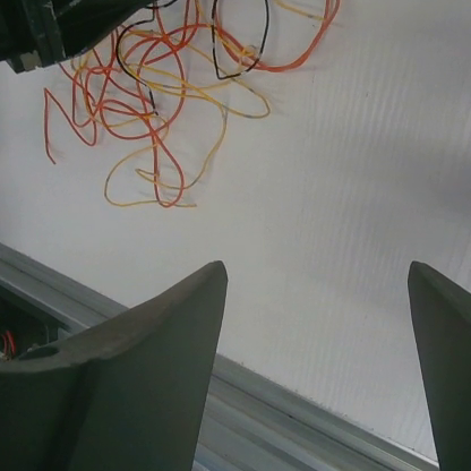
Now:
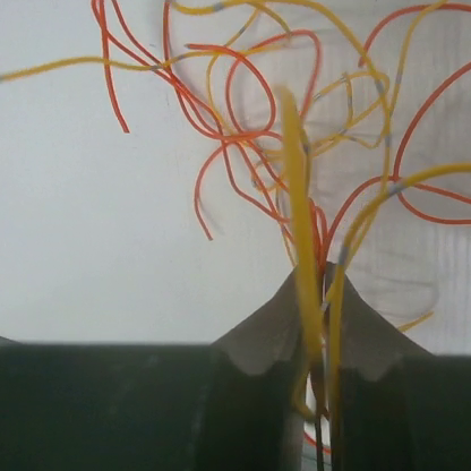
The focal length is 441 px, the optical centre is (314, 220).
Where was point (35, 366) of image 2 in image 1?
on the gripper
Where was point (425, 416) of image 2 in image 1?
on the gripper
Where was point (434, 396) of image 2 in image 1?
on the gripper
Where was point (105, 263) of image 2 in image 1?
[199, 218]
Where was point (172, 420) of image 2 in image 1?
on the gripper
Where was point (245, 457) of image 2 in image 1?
on the gripper
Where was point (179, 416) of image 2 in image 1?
on the gripper
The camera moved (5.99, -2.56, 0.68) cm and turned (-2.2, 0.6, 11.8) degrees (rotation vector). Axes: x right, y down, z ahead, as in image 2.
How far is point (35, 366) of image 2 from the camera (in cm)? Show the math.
In image 1: it moves with the camera, so can't triangulate
Depth ~ 3.2 cm
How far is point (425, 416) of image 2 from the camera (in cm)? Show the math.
In image 1: it moves with the camera, so can't triangulate
Depth ~ 3.2 cm
